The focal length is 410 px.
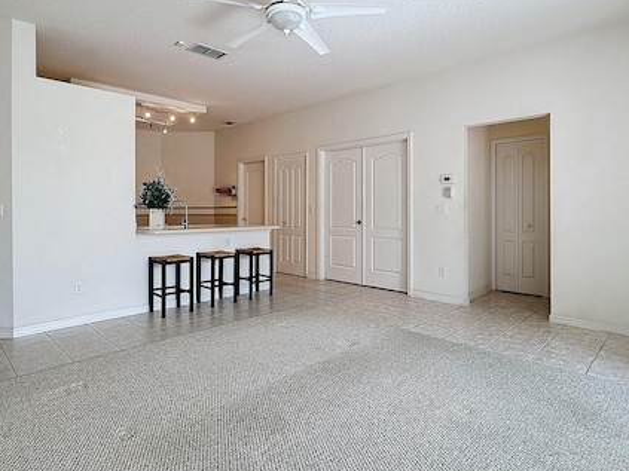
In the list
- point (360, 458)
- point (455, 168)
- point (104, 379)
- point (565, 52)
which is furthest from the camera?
point (455, 168)

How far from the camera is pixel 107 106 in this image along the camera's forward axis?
164 inches

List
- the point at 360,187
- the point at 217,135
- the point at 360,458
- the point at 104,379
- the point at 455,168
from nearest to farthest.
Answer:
1. the point at 360,458
2. the point at 104,379
3. the point at 455,168
4. the point at 360,187
5. the point at 217,135

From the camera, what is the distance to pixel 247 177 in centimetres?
824

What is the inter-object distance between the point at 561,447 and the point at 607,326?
8.25 feet

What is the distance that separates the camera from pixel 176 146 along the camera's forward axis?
28.8ft

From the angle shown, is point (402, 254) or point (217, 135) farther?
point (217, 135)

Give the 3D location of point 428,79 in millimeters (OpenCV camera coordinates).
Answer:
(1461, -2014, 5157)

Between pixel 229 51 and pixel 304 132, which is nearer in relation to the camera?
pixel 229 51

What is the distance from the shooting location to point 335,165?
21.4ft

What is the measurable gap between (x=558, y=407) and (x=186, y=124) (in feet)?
24.4

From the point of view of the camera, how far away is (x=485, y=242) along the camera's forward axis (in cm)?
580

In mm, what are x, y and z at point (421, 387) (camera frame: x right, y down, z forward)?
(697, 976, 2778)

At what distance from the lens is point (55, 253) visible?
396 centimetres

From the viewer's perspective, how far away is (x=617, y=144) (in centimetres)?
383

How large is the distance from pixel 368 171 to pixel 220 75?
2467 millimetres

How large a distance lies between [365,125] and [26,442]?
5.16 m

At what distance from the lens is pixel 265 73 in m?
5.03

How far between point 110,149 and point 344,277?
3.82 meters

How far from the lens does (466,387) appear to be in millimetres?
2781

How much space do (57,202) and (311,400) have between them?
10.2ft

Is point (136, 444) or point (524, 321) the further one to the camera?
point (524, 321)

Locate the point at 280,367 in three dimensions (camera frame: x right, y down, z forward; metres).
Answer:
(-0.25, 0.95, 3.08)
